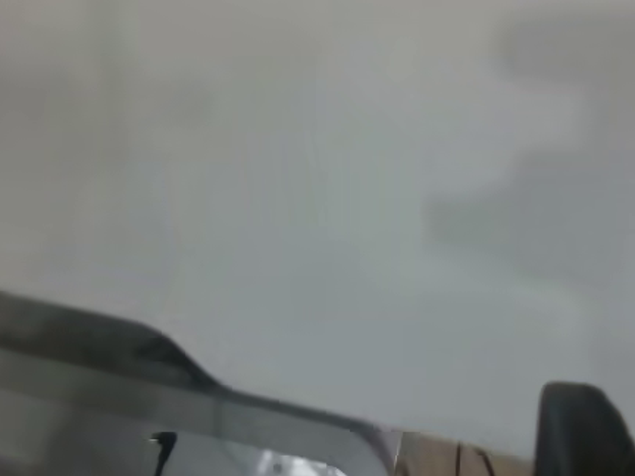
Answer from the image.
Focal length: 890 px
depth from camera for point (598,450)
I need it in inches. Estimated at 4.1 inches.
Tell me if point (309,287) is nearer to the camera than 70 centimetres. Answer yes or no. yes
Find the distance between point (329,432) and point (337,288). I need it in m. That's roughly 0.404 metres.
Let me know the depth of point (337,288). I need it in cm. I'd estimate 44.8 centimetres.
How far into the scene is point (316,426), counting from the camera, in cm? Somewhere near 82.2 centimetres.
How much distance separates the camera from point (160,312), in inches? Approximately 18.2 inches.
